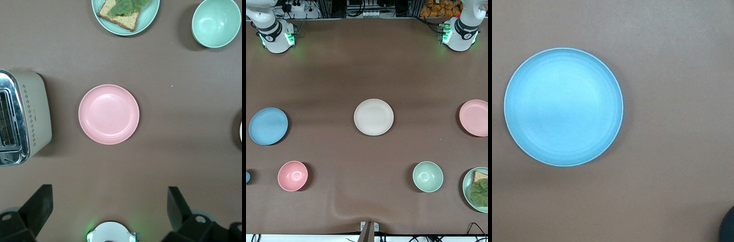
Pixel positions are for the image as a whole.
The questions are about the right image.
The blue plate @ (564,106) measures 204 millimeters across.
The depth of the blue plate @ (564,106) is 585 millimeters.
